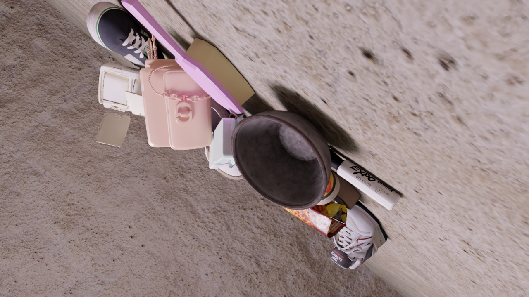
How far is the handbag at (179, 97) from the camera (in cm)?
70.7
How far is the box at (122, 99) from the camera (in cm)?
83.9
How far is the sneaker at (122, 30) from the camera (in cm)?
78.1
